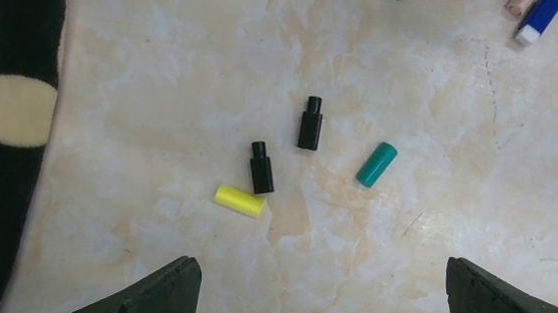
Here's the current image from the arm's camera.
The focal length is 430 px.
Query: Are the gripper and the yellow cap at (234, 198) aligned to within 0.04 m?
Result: No.
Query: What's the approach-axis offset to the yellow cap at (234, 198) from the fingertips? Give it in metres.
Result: Approximately 0.107 m.
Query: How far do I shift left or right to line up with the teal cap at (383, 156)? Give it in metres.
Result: Right: 0.040 m.
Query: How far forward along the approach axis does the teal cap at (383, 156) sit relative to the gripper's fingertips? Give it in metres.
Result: Approximately 0.128 m.
